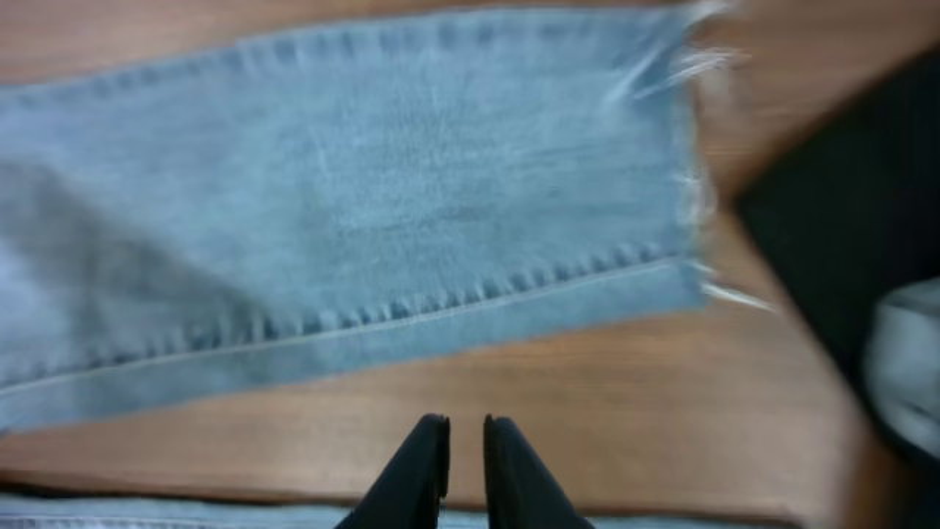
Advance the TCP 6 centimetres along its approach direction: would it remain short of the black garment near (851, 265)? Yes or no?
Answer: Yes.
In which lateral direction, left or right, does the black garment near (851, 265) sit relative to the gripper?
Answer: right
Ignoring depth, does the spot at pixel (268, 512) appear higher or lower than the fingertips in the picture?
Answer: Lower.
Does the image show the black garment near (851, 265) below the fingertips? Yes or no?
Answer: No.
